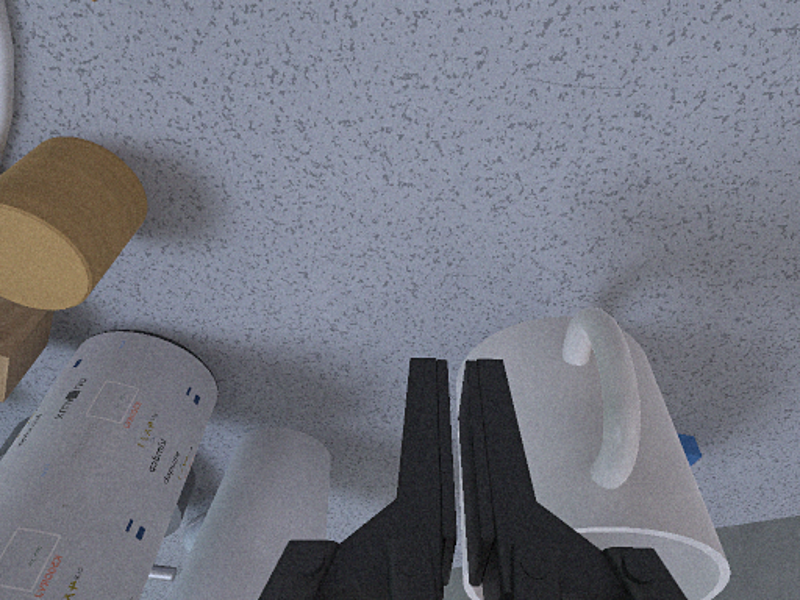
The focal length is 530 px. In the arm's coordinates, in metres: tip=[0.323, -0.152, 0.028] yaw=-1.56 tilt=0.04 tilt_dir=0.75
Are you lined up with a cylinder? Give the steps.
Cylinder: pixel (64, 221)
Where the gripper would land: (447, 188)
Gap right in the image ~ -0.111 m
Gap up in the image ~ 0.007 m (measured parallel to the ground, though from here the point appears below the landing spot)
Image right, in the arm's axes = (cos(yaw), sin(yaw)) = (cos(-1.56), sin(-1.56)) = (0.011, -1.000)
Image up, in the arm's axes = (-sin(yaw), cos(yaw)) = (1.000, 0.011)
Move = gap right * image right + gap up * image up = -0.111 * (0.011, -1.000) + 0.007 * (1.000, 0.011) = (0.006, 0.111) m
Target = tip + move = (0.323, -0.152) + (0.006, 0.111) = (0.329, -0.041) m
Distance to move = sqrt(0.006**2 + 0.111**2) = 0.111 m
Lined up (within 0.02 m)? 0.111 >= 0.02, so no
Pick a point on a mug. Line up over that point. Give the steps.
Mug: pixel (574, 436)
Where the gripper would land: (447, 188)
Gap right in the image ~ 0.045 m
Gap up in the image ~ -0.058 m
Image right, in the arm's axes = (cos(yaw), sin(yaw)) = (cos(-1.56), sin(-1.56)) = (0.011, -1.000)
Image up, in the arm's axes = (-sin(yaw), cos(yaw)) = (1.000, 0.011)
Move = gap right * image right + gap up * image up = 0.045 * (0.011, -1.000) + (-0.058) * (1.000, 0.011) = (-0.058, -0.046) m
Target = tip + move = (0.323, -0.152) + (-0.058, -0.046) = (0.265, -0.198) m
Distance to move = sqrt((-0.058)**2 + (-0.046)**2) = 0.074 m
Already lined up (within 0.02 m)? 0.074 >= 0.02, so no
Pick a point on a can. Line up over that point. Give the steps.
Can: pixel (102, 469)
Where the gripper would land: (447, 188)
Gap right in the image ~ -0.119 m
Gap up in the image ~ -0.078 m
Image right, in the arm's axes = (cos(yaw), sin(yaw)) = (cos(-1.56), sin(-1.56)) = (0.011, -1.000)
Image up, in the arm's axes = (-sin(yaw), cos(yaw)) = (1.000, 0.011)
Move = gap right * image right + gap up * image up = -0.119 * (0.011, -1.000) + (-0.078) * (1.000, 0.011) = (-0.079, 0.118) m
Target = tip + move = (0.323, -0.152) + (-0.079, 0.118) = (0.244, -0.034) m
Distance to move = sqrt((-0.079)**2 + 0.118**2) = 0.142 m
Already lined up (within 0.02 m)? 0.142 >= 0.02, so no
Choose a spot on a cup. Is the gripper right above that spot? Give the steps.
Cup: pixel (258, 514)
Where the gripper would land: (447, 188)
Gap right in the image ~ -0.079 m
Gap up in the image ~ -0.143 m
Image right, in the arm's axes = (cos(yaw), sin(yaw)) = (cos(-1.56), sin(-1.56)) = (0.011, -1.000)
Image up, in the arm's axes = (-sin(yaw), cos(yaw)) = (1.000, 0.011)
Move = gap right * image right + gap up * image up = -0.079 * (0.011, -1.000) + (-0.143) * (1.000, 0.011) = (-0.144, 0.077) m
Target = tip + move = (0.323, -0.152) + (-0.144, 0.077) = (0.179, -0.075) m
Distance to move = sqrt((-0.144)**2 + 0.077**2) = 0.163 m
Lined up (within 0.02 m)? 0.163 >= 0.02, so no
